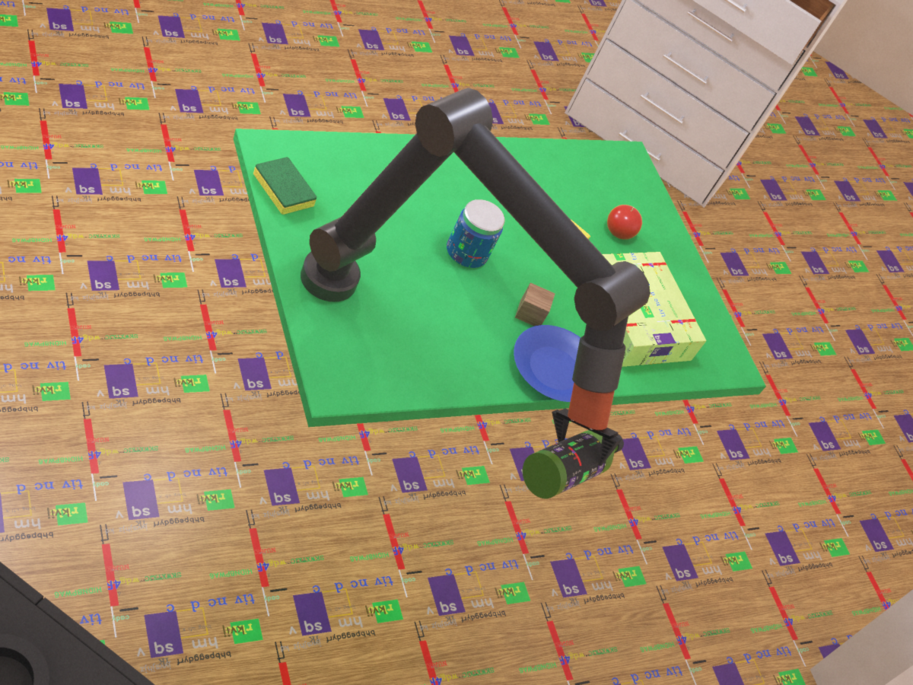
Query: Between the jar at [475, 234] and the plate at [548, 359], how far is it (metres)? Format: JSON
Result: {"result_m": 0.25}
Query: Tell me how far into the scene the plate at [548, 359] sits, measured from the camera. Report lengths in metres. Format: JSON
Result: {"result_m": 2.15}
Query: Estimate the real-world distance between the bottle at [565, 464] and the block at [535, 305]. Report lengths in metres. Format: JSON
Result: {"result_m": 0.45}
Query: Depth estimate for the bottle at [565, 464], please. Report lengths in metres. Format: JSON
Result: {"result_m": 1.77}
